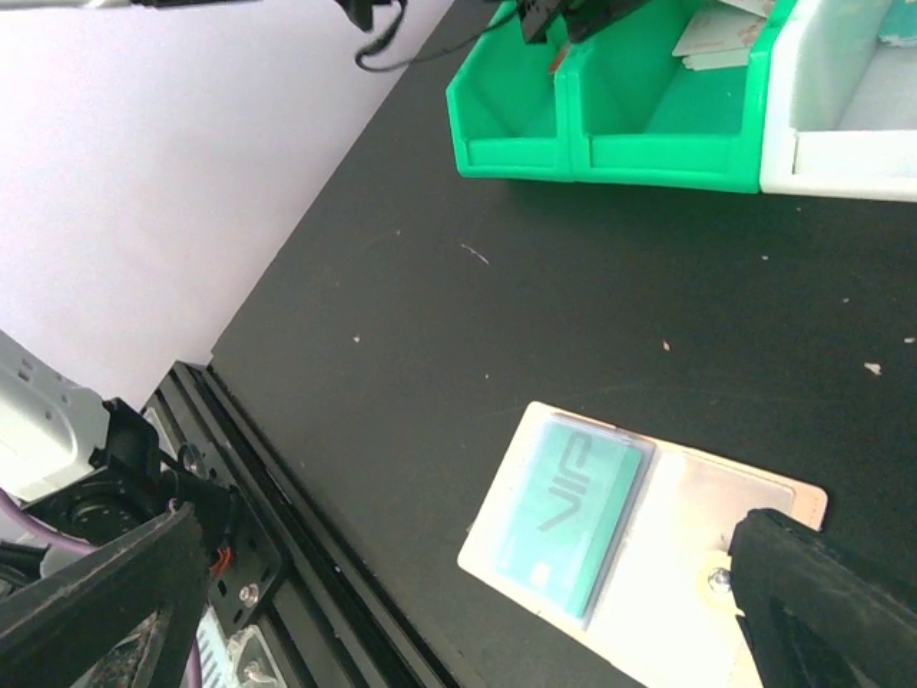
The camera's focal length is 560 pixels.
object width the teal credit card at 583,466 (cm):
5.5
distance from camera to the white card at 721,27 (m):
0.367
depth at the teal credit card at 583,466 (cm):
29.4
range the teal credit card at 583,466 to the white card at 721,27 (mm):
303
